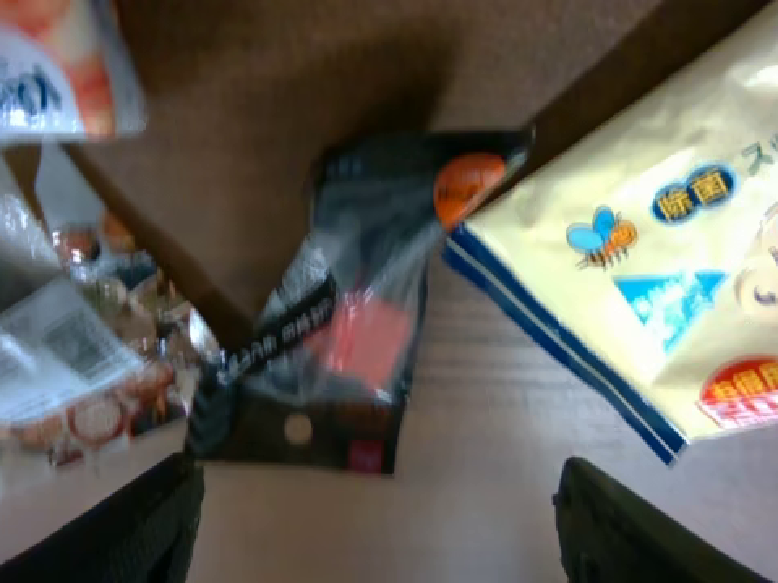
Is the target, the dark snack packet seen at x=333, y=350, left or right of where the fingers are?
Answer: Left.
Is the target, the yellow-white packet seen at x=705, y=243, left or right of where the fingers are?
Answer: Right.
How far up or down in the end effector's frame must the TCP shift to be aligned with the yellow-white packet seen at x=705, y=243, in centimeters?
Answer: Up: 2.2 cm.
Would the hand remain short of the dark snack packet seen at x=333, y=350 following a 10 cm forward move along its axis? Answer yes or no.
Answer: No.
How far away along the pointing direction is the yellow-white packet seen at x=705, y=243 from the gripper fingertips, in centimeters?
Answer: 6.7 cm.
